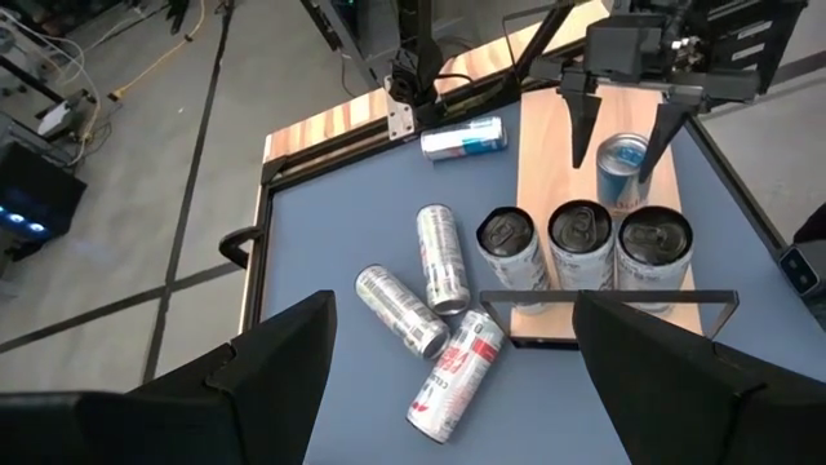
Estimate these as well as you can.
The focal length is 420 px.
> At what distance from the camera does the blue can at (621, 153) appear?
41.6 cm or so.
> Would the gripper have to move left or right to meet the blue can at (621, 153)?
Right, as far as I can tell.
